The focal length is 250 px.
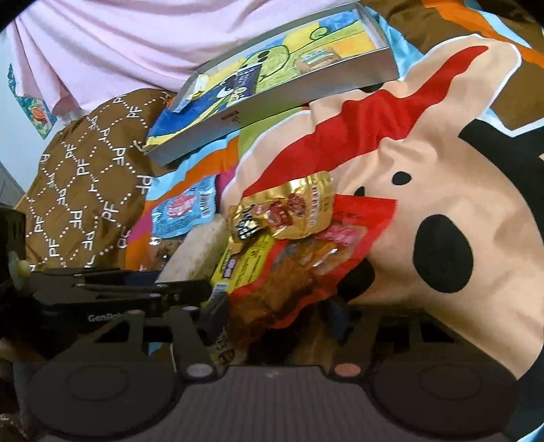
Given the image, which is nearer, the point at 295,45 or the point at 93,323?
the point at 93,323

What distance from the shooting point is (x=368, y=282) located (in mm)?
132

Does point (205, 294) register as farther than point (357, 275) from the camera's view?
Yes

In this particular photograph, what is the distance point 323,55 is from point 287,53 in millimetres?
153

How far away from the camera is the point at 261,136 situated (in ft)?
0.816

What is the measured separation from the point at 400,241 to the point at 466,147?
0.072 m

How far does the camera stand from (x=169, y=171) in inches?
14.74

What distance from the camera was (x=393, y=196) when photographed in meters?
0.149

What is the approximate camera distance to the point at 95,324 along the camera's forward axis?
108mm

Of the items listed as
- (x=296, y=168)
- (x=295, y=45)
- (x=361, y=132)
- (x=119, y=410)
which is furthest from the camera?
(x=295, y=45)

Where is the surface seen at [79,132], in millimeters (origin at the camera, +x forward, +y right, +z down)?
(379, -413, -218)

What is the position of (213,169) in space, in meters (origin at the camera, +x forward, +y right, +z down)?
(0.281, -0.071, -0.077)

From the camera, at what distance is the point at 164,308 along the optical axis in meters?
0.140

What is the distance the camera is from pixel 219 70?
1.396ft

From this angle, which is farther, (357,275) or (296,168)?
(296,168)

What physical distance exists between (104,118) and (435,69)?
0.527 m

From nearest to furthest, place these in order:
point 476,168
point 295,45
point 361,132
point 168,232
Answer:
point 476,168, point 361,132, point 168,232, point 295,45

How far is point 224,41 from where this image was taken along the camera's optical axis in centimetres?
37.4

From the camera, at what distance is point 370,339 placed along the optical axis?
69 mm

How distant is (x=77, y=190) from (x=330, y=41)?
499 mm

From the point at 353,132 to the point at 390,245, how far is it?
105 mm

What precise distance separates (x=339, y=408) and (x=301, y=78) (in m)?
0.246

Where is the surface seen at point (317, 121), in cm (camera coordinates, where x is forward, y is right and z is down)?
(21.6, 4.0, -10.7)
